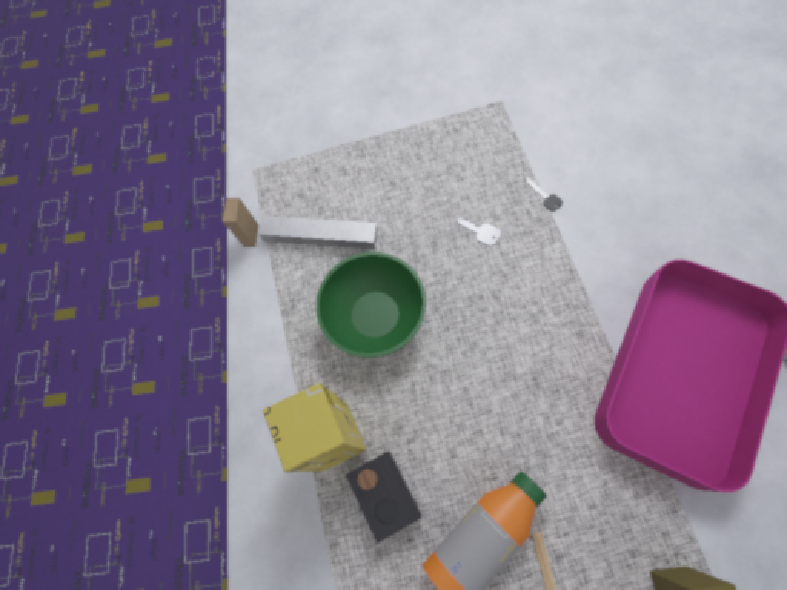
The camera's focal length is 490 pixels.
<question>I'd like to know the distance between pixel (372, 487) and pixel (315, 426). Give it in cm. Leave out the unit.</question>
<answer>11.2</answer>
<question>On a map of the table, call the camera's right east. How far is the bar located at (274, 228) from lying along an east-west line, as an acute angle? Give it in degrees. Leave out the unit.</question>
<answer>7</answer>
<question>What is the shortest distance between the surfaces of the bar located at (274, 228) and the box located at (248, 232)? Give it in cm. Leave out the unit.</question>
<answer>0.8</answer>
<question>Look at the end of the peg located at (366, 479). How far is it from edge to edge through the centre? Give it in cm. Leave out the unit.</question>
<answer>1.6</answer>
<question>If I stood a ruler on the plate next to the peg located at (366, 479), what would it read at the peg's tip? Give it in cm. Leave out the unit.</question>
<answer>1.5</answer>
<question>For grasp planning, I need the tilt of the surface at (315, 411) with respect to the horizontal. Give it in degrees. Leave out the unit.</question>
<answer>0</answer>
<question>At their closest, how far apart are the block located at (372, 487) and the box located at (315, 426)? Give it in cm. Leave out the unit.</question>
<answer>1.2</answer>
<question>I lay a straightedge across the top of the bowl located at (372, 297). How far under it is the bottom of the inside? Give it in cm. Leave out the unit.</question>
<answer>3.9</answer>
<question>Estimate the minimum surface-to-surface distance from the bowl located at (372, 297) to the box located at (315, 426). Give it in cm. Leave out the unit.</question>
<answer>4.2</answer>
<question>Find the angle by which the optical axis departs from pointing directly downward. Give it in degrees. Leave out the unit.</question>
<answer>20</answer>
